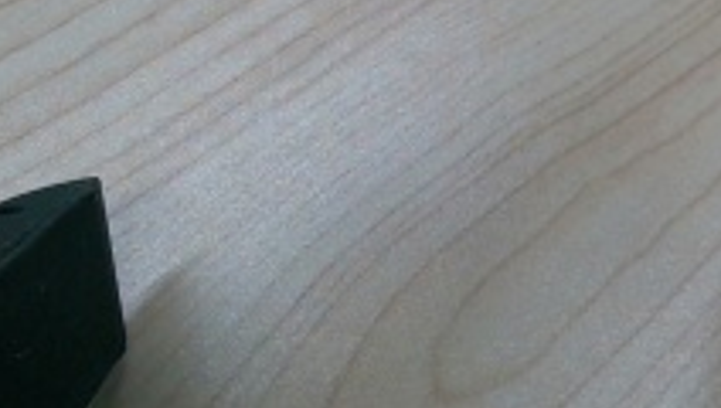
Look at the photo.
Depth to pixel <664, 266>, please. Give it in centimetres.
About 9.8 cm

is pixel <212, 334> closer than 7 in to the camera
Yes

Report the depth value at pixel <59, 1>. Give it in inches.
About 4.8 in

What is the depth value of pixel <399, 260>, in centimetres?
About 10.1 cm

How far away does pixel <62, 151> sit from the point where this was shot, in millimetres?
About 112 mm

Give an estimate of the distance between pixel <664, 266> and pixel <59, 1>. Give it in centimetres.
About 10.2 cm

